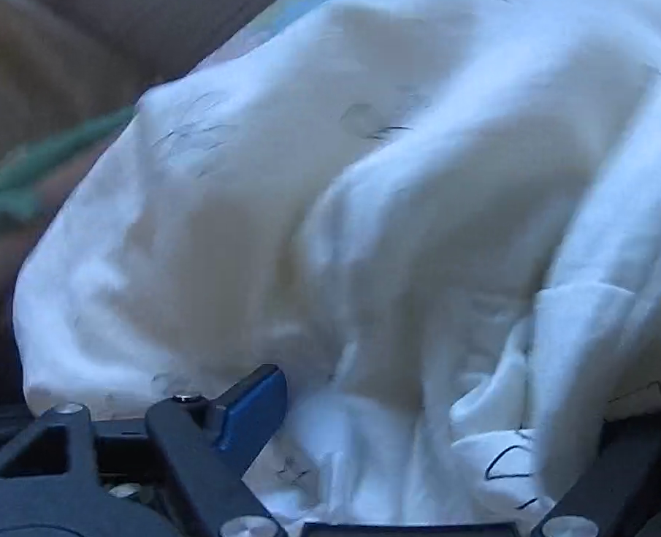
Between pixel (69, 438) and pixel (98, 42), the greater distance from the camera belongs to pixel (98, 42).
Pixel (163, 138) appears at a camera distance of 6.2 inches.
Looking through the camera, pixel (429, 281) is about 4.1 inches away.
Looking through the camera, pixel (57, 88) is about 25.8 inches away.
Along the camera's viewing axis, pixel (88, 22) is 28.6 inches out.
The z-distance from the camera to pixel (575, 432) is 2.9 inches.
